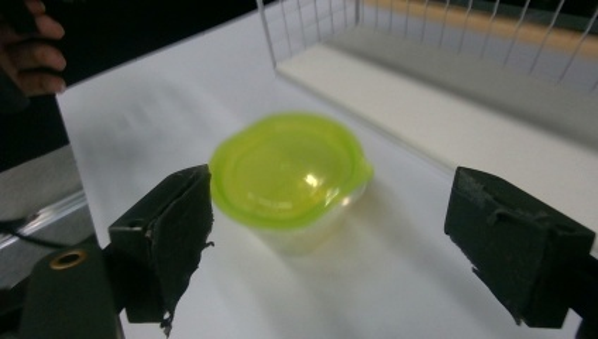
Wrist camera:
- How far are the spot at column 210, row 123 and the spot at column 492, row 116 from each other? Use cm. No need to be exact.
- 29 centimeters
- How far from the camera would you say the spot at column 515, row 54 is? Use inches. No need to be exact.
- 14 inches
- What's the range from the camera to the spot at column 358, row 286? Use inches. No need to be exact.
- 8 inches
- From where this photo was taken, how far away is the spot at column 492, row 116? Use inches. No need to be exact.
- 11 inches
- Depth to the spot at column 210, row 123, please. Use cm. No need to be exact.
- 36 centimeters
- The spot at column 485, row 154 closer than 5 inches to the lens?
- No
